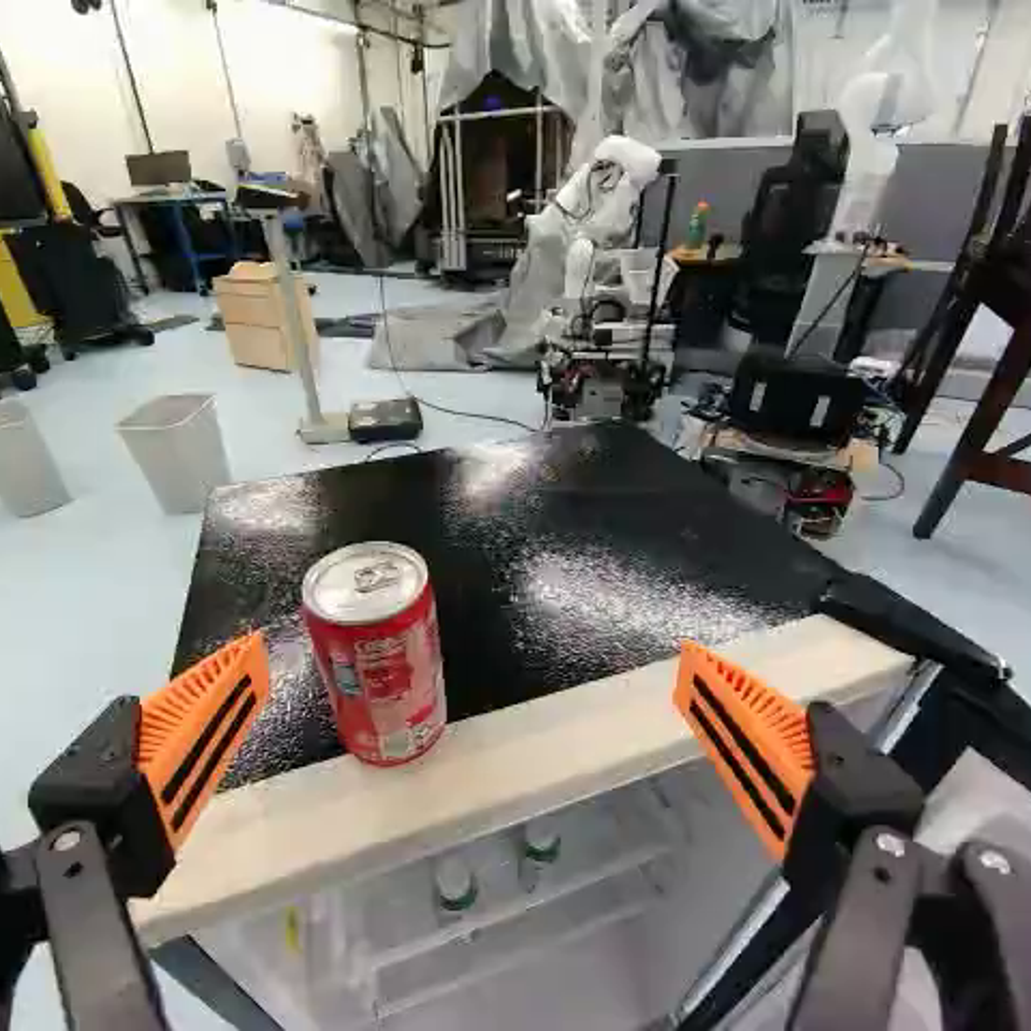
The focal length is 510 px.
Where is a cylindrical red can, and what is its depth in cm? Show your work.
Pixel: (368, 596)
Endpoints: (319, 666), (437, 640)
Size in pixels = sqrt((437 - 319)^2 + (666 - 640)^2) = 121 px
Real size: about 5.3 cm
Distance from the camera = focal length * real size / size in pixels = 510 * 5.3 / 121 = 22.3 cm
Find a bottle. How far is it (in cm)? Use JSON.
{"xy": [703, 209], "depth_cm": 270.7}
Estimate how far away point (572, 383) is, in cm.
233.0
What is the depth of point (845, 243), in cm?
143.6
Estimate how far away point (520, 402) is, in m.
2.83
